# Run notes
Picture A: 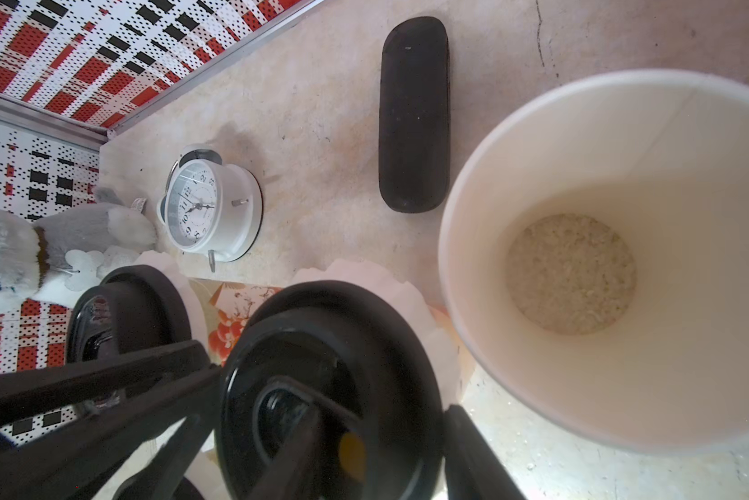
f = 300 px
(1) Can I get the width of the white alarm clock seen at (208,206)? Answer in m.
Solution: 0.126 m
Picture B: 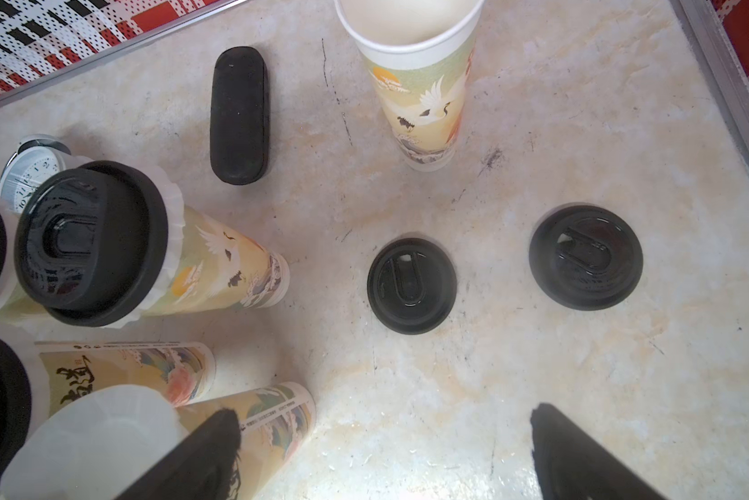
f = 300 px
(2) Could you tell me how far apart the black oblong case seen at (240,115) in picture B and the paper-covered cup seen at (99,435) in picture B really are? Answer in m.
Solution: 0.310 m
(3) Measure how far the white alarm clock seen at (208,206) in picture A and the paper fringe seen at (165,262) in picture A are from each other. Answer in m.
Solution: 0.201 m
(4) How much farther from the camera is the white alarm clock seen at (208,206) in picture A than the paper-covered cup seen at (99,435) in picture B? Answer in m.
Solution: 0.203 m
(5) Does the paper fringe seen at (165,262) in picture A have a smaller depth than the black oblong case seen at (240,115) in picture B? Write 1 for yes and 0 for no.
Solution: 1
